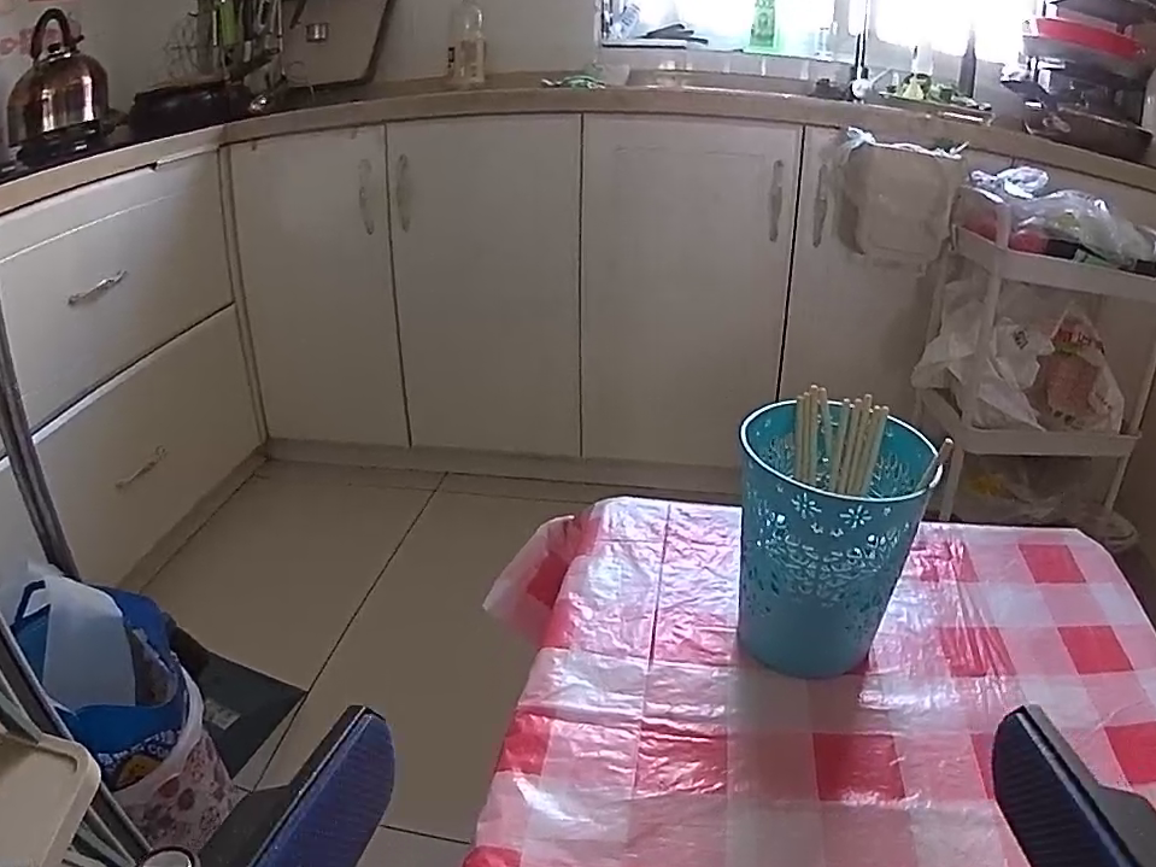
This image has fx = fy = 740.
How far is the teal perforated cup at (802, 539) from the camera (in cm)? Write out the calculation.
Actual size ≈ 10.9 cm
Edge pixels: (741, 539), (911, 541)
Size in pixels = sqrt((911 - 741)^2 + (541 - 539)^2) = 170 px
Depth = focal length * actual size / size in pixels = 740 * 10.9 / 170 = 47.4 cm
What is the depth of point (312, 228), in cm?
123.6
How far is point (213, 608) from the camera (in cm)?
111.6
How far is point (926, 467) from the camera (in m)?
0.48
